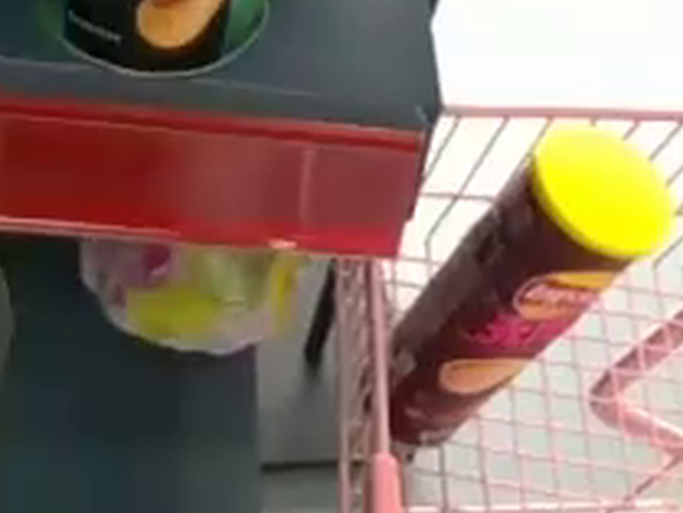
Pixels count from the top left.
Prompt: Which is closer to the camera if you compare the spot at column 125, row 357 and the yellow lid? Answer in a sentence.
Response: The closer one is the yellow lid.

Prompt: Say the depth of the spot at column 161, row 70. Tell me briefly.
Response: 10.9 inches from the camera.

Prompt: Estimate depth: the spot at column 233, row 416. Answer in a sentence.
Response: The camera is 26.6 inches from the spot at column 233, row 416.

